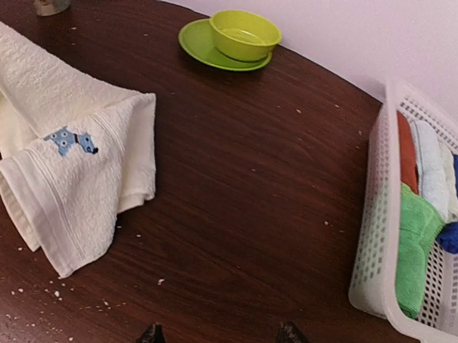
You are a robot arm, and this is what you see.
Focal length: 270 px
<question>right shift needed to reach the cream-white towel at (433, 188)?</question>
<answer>Yes</answer>
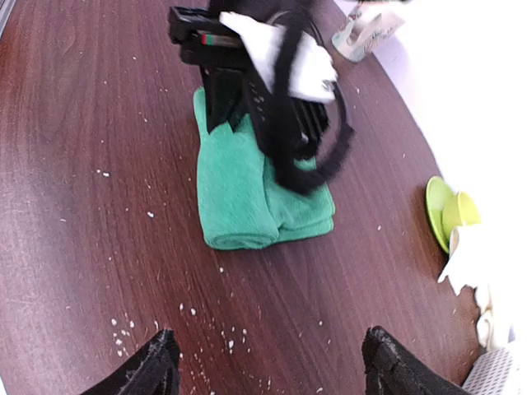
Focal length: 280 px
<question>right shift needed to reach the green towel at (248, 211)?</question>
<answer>No</answer>
